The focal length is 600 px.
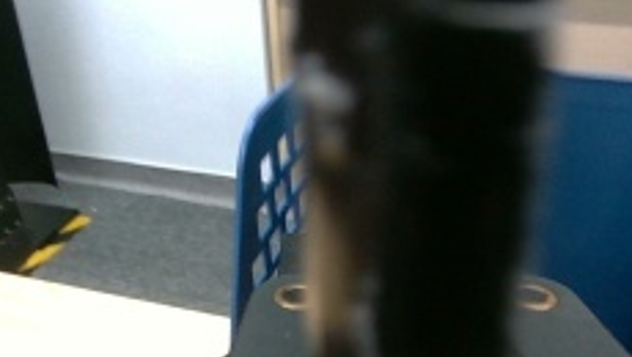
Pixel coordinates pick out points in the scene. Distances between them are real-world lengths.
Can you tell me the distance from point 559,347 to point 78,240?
1.715 m

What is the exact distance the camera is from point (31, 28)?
1.654m

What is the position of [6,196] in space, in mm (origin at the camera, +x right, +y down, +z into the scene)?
(-844, 48, 1641)

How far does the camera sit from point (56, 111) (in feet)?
5.859

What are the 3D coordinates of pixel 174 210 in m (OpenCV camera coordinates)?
(-0.408, 0.091, 1.739)

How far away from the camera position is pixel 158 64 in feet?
5.250

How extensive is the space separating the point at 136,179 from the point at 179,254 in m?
0.387

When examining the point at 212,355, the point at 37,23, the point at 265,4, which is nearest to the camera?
the point at 212,355

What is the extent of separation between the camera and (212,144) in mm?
1683

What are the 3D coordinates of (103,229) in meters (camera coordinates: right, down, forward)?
(-0.591, 0.141, 1.673)

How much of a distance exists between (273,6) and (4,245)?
96.6cm

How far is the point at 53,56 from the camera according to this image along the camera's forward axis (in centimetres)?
168.5

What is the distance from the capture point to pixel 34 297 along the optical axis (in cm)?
54.6

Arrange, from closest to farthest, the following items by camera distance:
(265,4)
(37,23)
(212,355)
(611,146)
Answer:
(611,146) < (212,355) < (265,4) < (37,23)

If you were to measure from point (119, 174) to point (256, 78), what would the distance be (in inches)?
23.72

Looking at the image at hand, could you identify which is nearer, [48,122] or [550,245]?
[550,245]

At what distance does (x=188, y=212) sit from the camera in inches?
68.03

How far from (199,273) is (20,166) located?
23.06 inches

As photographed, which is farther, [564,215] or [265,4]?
[265,4]

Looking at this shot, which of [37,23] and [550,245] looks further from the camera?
[37,23]

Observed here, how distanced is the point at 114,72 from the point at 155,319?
1.285 m

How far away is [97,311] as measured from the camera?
527mm

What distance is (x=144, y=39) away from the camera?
5.162ft
